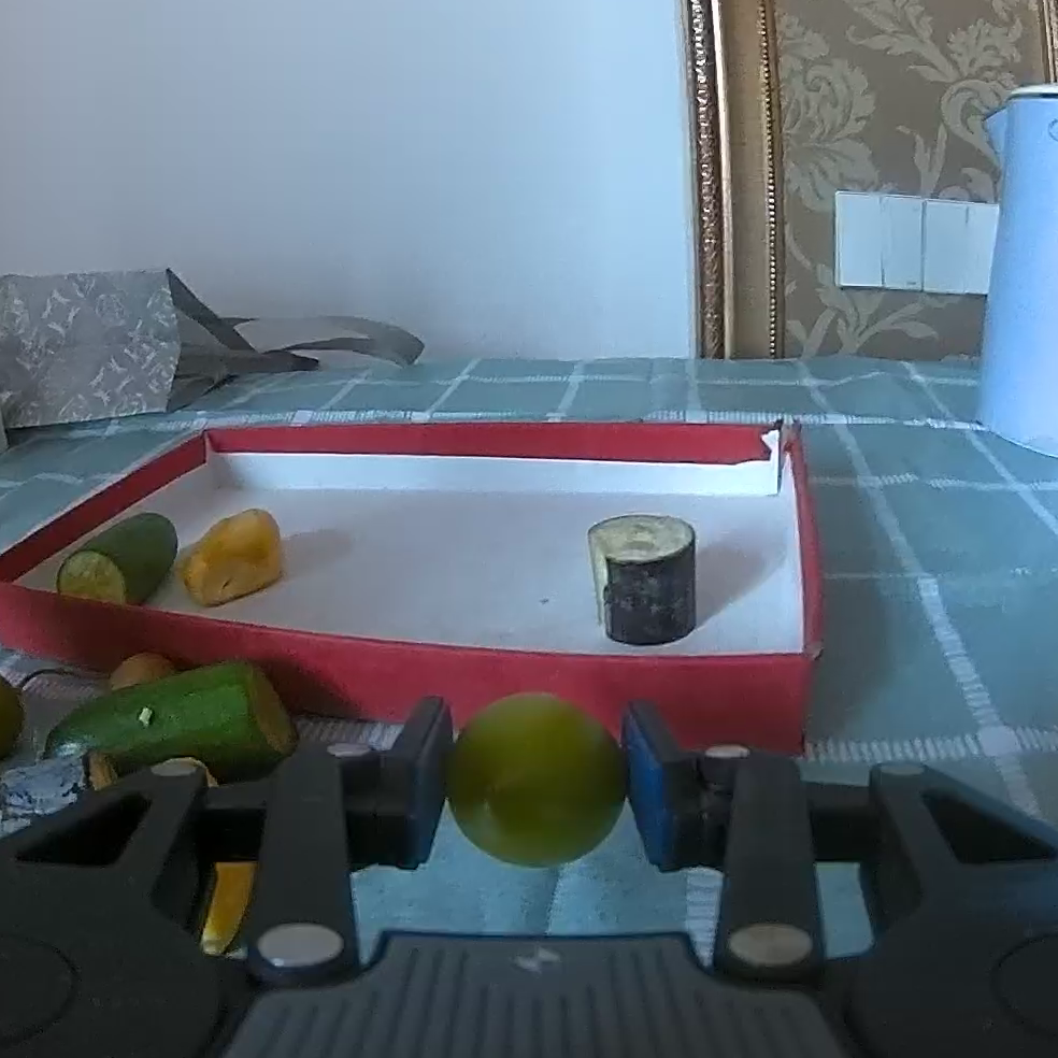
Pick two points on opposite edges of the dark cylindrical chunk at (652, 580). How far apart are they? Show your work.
Actual size ~ 3.4 cm
Opposite edges: (595, 580), (696, 580)
Size in the image = 696 - 595 = 101 px
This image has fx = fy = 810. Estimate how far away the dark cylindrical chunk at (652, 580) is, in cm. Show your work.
Depth = focal length * actual size / size in the image = 810 * 3.4 / 101 = 27.3 cm
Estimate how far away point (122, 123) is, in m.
0.80
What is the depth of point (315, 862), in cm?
6.9
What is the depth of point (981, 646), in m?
0.25
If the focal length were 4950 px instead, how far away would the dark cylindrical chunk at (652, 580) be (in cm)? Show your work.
Depth = focal length * actual size / size in the image = 4950 * 3.4 / 101 = 166.6 cm
